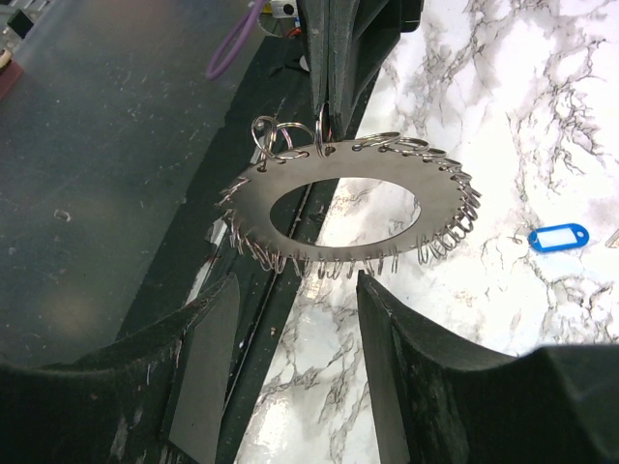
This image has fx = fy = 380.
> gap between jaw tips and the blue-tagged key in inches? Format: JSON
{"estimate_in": 11.2}
